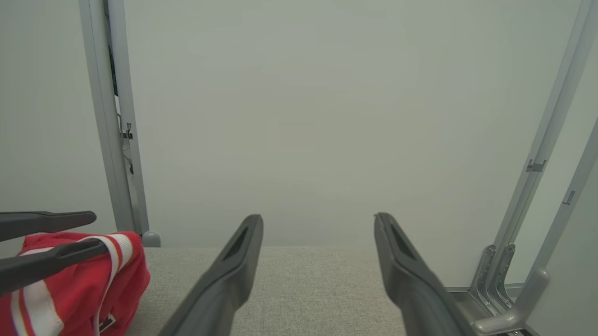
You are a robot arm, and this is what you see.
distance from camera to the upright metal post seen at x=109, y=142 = 61.2 cm
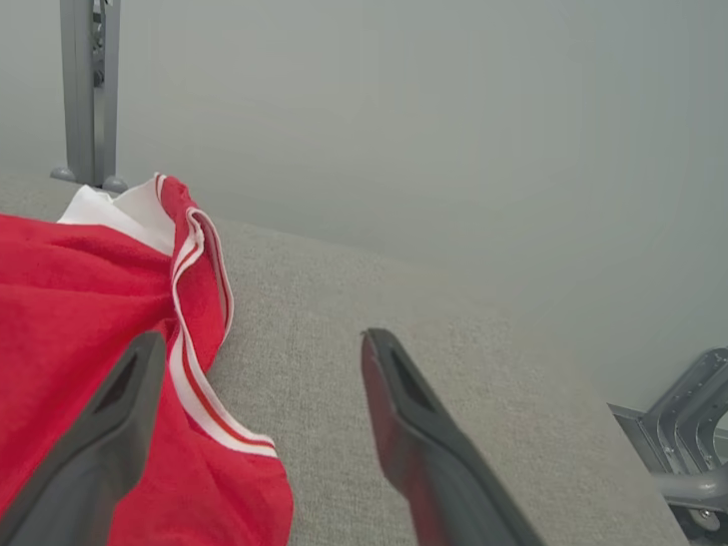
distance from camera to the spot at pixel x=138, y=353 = 8.8 cm
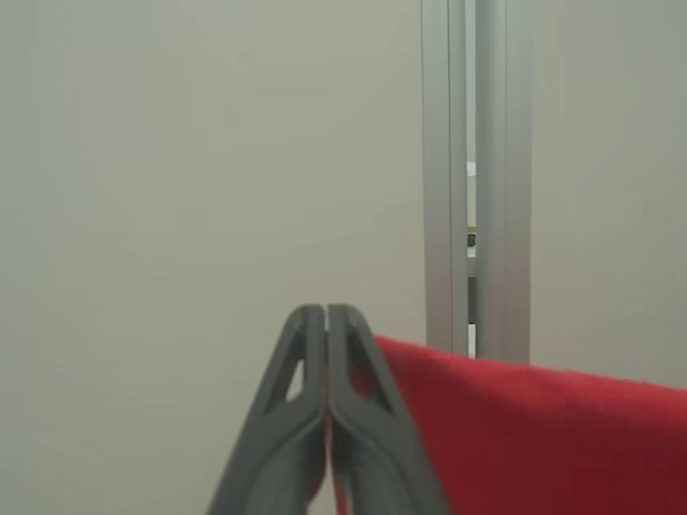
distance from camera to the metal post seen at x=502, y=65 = 40.2 cm
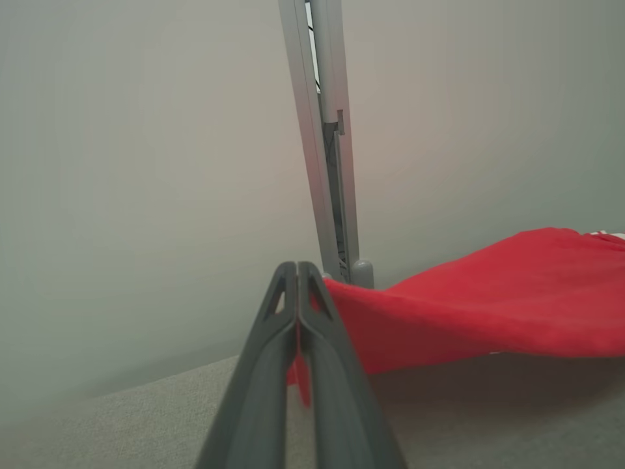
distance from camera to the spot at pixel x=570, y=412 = 19.6 cm
